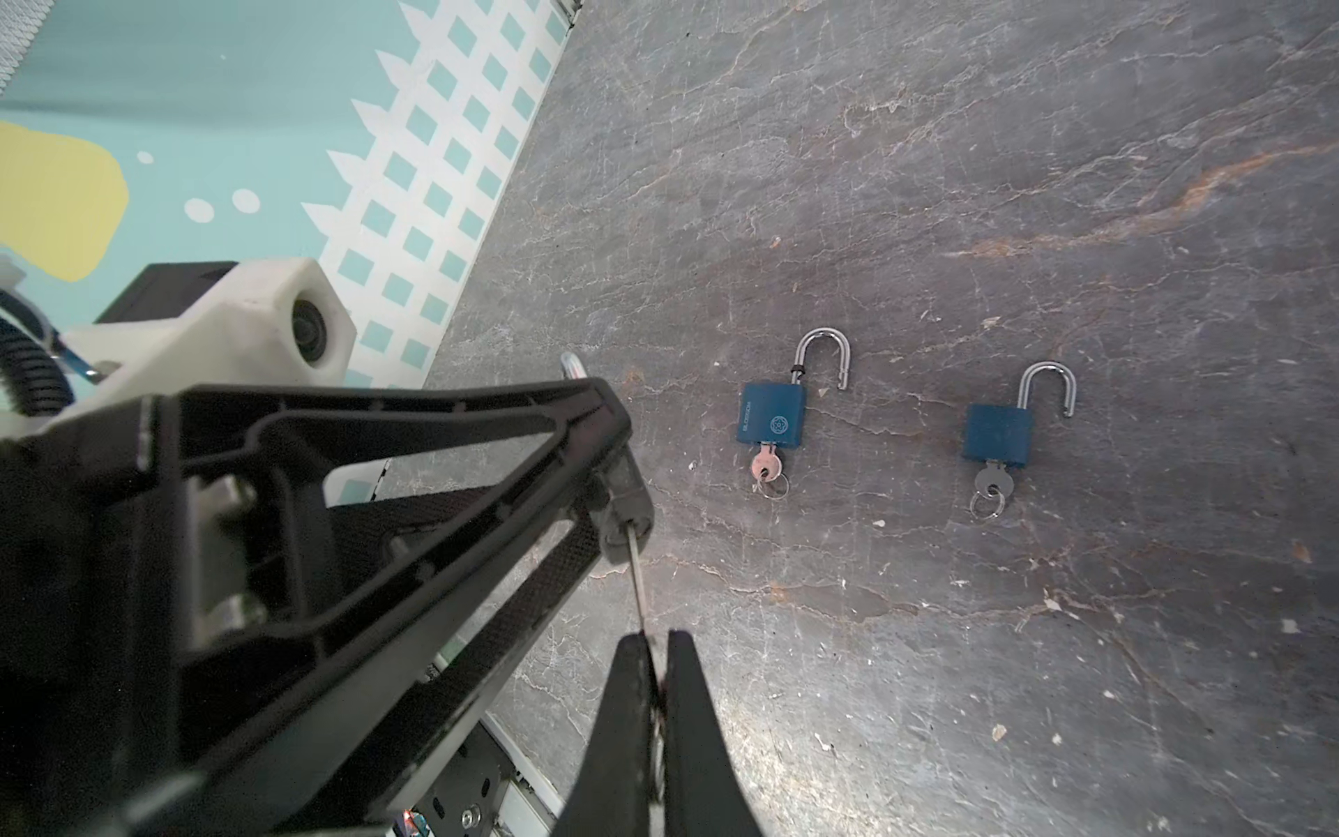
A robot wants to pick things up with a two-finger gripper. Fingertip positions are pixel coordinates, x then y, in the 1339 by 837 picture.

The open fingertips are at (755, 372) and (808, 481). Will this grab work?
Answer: Yes

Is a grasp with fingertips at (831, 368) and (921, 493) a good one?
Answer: No

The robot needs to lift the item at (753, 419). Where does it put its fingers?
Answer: [[732, 423], [860, 402]]

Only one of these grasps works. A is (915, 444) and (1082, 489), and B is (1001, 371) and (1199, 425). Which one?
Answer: A

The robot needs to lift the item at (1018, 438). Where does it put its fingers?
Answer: [[954, 412], [1050, 444]]

